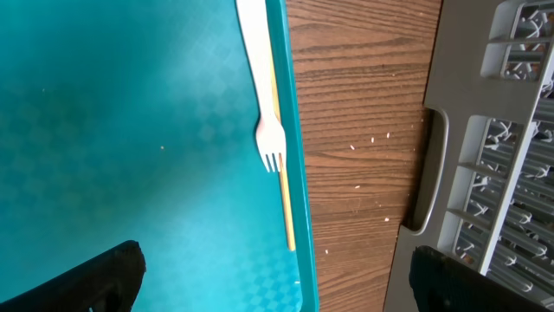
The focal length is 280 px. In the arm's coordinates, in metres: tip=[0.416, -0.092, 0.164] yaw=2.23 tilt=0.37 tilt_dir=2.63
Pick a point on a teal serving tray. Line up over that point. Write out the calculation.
Teal serving tray: at (132, 165)
Spot straight below the gripper: (213, 138)
Gap right in the picture ≈ -0.068 m
Gap up in the picture ≈ -0.017 m
Picture right, in the arm's axes = (cos(yaw), sin(yaw)) = (cos(2.23), sin(2.23)) = (-0.612, 0.790)
Picture up, in the arm's axes = (-sin(yaw), cos(yaw)) = (-0.790, -0.612)
Move = gap right × picture right + gap up × picture up = -0.068 × (-0.612, 0.790) + (-0.017) × (-0.790, -0.612) = (0.055, -0.043) m
New position = tip + move = (0.416, -0.092) + (0.055, -0.043) = (0.471, -0.135) m
Length of the move = √(0.055² + (-0.043)²) = 0.070 m
Lined up already (within 0.02 m)? 0.070 ≥ 0.02, so no
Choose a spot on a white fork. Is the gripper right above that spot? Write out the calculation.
White fork: at (273, 133)
Spot straight below the gripper: (213, 138)
Gap right in the picture ≈ 0.051 m
Gap up in the picture ≈ 0.004 m
Picture right, in the arm's axes = (cos(yaw), sin(yaw)) = (cos(2.23), sin(2.23)) = (-0.612, 0.790)
Picture up, in the arm's axes = (-sin(yaw), cos(yaw)) = (-0.790, -0.612)
Move = gap right × picture right + gap up × picture up = 0.051 × (-0.612, 0.790) + 0.004 × (-0.790, -0.612) = (-0.034, 0.038) m
New position = tip + move = (0.416, -0.092) + (-0.034, 0.038) = (0.382, -0.054) m
Length of the move = √((-0.034)² + 0.038²) = 0.051 m
Lined up (within 0.02 m)? 0.051 ≥ 0.02, so no
